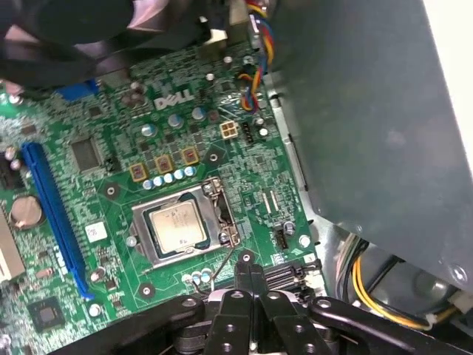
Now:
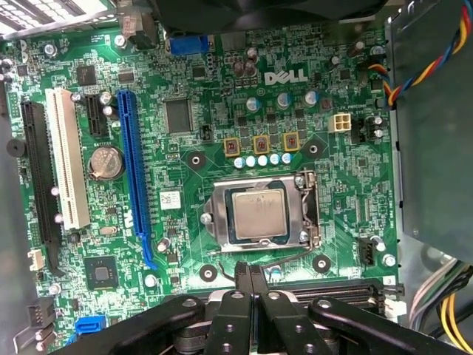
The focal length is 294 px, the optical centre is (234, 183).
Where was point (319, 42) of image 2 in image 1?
[196, 62]
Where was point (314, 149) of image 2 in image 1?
[214, 157]
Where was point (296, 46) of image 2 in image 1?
[177, 70]
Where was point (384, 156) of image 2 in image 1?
[278, 149]
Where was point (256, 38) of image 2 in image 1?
[140, 71]
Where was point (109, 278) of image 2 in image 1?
[55, 317]
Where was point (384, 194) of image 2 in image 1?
[286, 183]
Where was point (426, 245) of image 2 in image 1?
[337, 219]
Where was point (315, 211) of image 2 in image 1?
[228, 212]
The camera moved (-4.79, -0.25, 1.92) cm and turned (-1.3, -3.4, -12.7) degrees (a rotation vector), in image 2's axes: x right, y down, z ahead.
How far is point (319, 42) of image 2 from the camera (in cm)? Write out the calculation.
In image 1: (196, 62)
Lens distortion: small
Corrected for the turn = (196, 62) rotated by (1.3, 3.4, 12.7) degrees = (242, 51)
Parallax in x = 242 − 319 = -77 px
Pixels from centre = 242 − 234 = 8 px
Depth = (focal length × move right − pixels from centre × move ahead) ÷ parallax = (294 × (-4.79) − 8 × 1.92) ÷ (-77) = (-1408.26 − 15.36) ÷ (-77) = -1423.62 ÷ (-77) = 18.5 cm
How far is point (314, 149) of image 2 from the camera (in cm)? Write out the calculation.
In image 1: (214, 157)
Lens distortion: small
Corrected for the turn = (214, 157) rotated by (1.3, 3.4, 12.7) degrees = (238, 149)
Parallax in x = 238 − 314 = -76 px
Pixels from centre = 238 − 234 = 4 px
Depth = (focal length × move right − pixels from centre × move ahead) ÷ parallax = (294 × (-4.79) − 4 × 1.92) ÷ (-76) = (-1408.26 − 7.68) ÷ (-76) = -1415.94 ÷ (-76) = 18.6 cm
